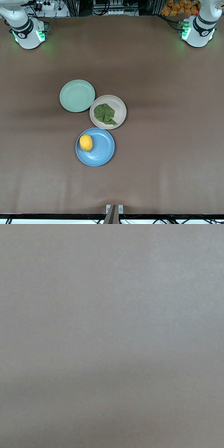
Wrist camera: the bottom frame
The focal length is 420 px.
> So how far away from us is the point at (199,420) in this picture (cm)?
60.6 cm
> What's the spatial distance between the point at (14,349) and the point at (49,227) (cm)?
18.5 cm
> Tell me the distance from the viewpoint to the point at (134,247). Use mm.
603 mm
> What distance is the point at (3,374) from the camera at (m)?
0.636 m
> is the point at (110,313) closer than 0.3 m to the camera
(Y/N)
N
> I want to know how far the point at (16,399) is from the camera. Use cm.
63.6 cm
